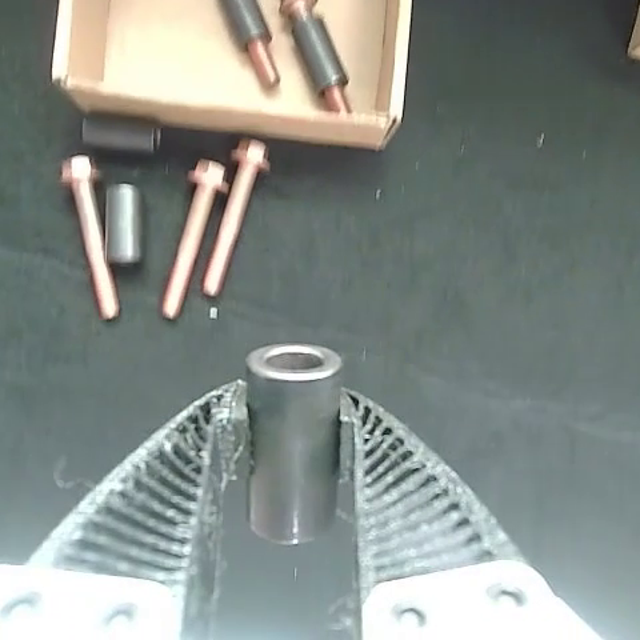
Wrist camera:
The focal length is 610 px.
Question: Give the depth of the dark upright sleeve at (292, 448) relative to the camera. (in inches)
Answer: Depth: 4.8 inches.

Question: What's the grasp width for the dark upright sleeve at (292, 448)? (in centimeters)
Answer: roughly 1.8 centimeters

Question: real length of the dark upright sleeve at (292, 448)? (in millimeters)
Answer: around 42 millimeters

